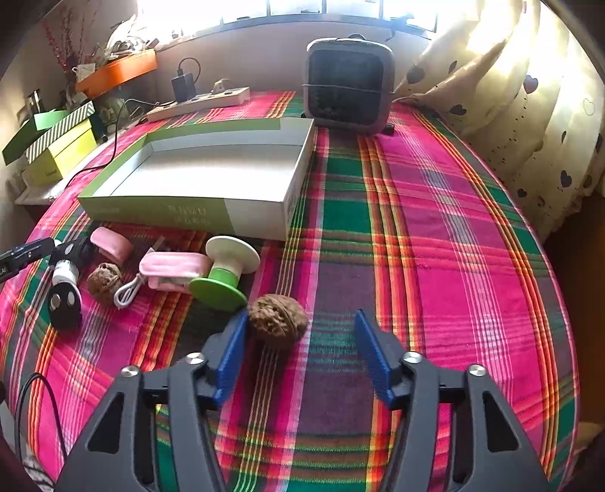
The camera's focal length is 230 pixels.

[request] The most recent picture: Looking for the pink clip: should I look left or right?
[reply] left
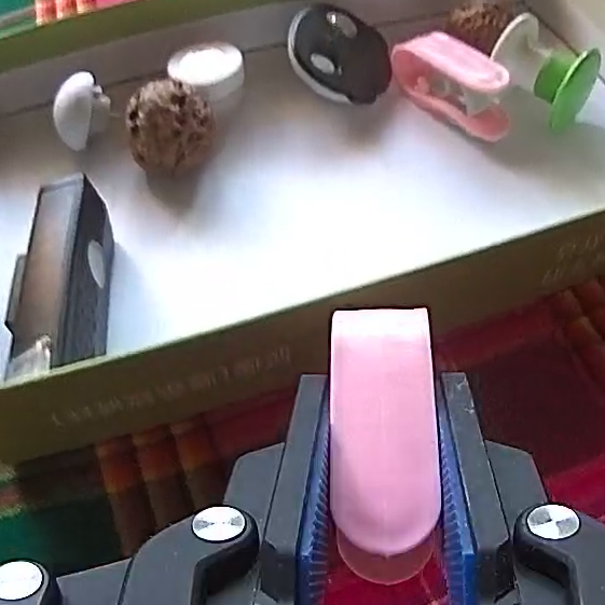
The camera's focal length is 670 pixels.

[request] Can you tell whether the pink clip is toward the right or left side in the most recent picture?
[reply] right
